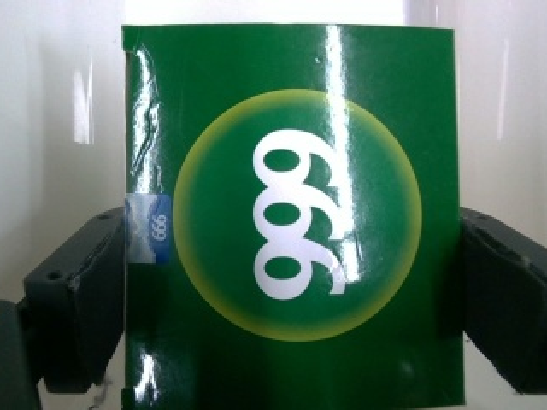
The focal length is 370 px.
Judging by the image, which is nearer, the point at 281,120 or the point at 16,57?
the point at 281,120

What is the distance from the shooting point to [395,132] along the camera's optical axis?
0.086 m

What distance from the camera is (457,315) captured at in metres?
0.086

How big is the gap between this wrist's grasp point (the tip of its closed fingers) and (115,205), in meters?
0.099

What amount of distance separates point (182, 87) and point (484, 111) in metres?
0.179

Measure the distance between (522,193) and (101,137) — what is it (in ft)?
0.718

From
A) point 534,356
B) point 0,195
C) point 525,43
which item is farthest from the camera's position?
point 525,43

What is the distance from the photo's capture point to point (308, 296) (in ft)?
0.271

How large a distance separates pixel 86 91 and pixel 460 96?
0.617 ft

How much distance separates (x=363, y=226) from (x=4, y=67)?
178 millimetres

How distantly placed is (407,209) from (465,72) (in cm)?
15.1

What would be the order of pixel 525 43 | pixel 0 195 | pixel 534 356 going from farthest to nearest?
pixel 525 43, pixel 0 195, pixel 534 356

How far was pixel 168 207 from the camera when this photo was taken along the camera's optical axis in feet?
0.268

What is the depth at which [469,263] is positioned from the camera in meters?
0.085

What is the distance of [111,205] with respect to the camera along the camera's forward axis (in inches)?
6.78

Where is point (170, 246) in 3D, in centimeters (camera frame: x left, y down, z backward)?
(2.3, 0.9, -8.1)

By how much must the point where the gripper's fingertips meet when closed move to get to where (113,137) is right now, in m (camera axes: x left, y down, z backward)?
(0.079, -0.038, -0.059)

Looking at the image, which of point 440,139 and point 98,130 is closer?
point 440,139

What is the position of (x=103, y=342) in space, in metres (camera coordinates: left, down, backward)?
(0.034, 0.028, -0.073)

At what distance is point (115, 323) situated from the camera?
0.078m

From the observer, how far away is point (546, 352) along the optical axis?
6.8 cm

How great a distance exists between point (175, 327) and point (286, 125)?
51 millimetres

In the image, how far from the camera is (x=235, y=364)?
8.1 cm

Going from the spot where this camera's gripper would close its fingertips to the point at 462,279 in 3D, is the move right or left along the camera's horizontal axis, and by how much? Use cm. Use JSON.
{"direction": "right", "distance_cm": 3.9}

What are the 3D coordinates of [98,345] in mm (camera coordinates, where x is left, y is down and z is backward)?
(35, 28, -71)

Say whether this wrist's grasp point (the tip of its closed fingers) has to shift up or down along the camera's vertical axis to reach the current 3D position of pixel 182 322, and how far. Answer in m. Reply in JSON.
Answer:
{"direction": "down", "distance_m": 0.019}
